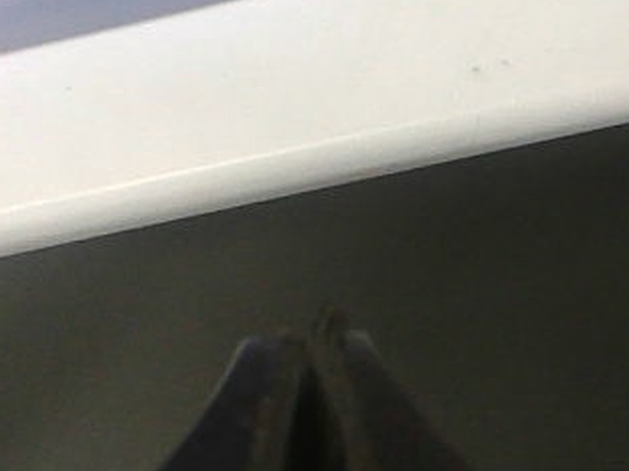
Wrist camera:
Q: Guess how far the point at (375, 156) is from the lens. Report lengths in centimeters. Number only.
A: 34
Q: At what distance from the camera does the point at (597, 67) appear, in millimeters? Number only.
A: 346
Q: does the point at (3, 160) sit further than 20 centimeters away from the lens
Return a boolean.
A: True
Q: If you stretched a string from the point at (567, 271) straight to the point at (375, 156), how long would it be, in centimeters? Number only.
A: 79
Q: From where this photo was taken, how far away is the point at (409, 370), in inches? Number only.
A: 42
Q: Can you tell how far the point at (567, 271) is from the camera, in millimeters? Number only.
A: 1080
